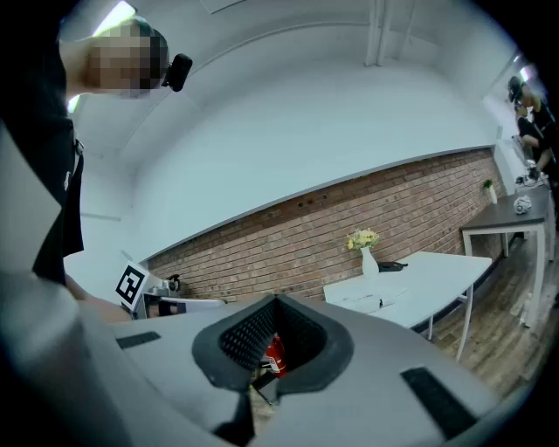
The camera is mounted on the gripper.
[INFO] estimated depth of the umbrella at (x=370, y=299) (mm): 420
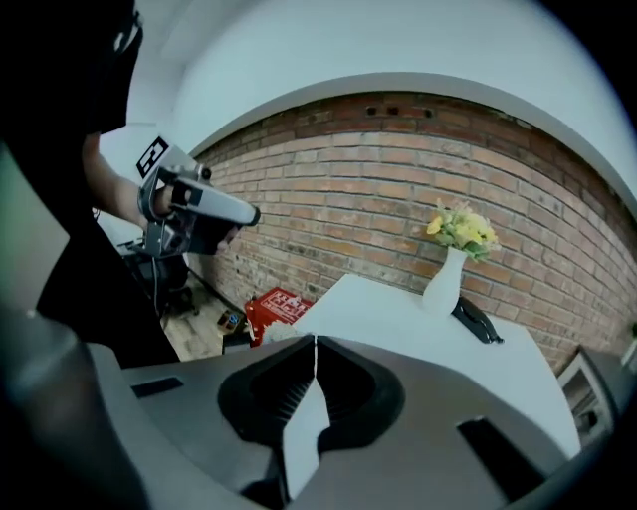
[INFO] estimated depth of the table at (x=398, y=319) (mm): 357
